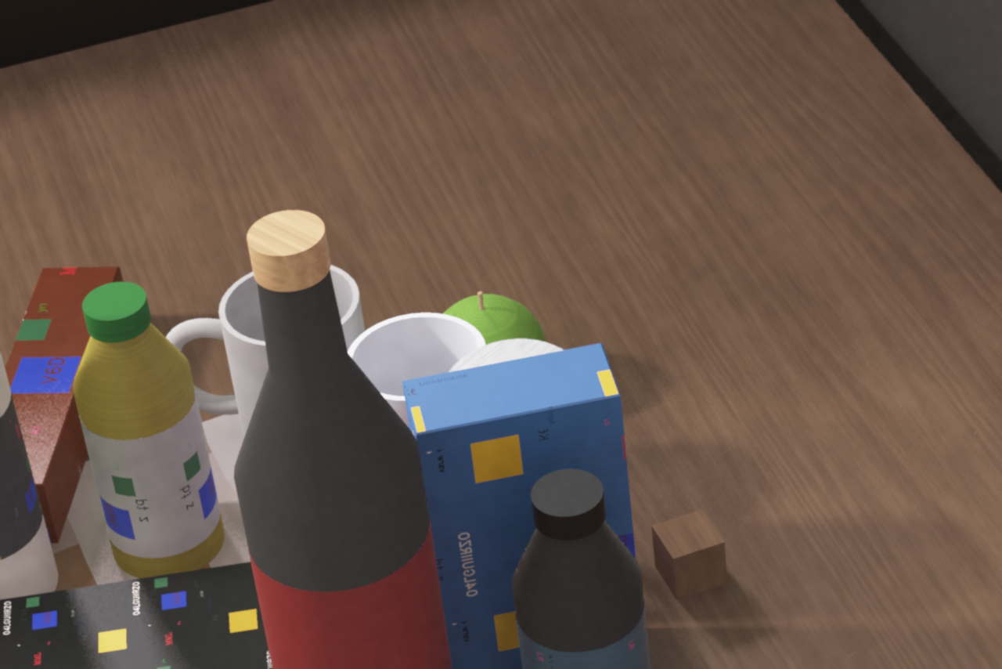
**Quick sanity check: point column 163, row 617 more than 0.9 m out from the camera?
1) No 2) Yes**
2

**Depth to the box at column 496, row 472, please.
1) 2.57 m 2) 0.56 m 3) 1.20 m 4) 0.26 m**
3

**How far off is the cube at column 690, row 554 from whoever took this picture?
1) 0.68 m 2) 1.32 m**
2

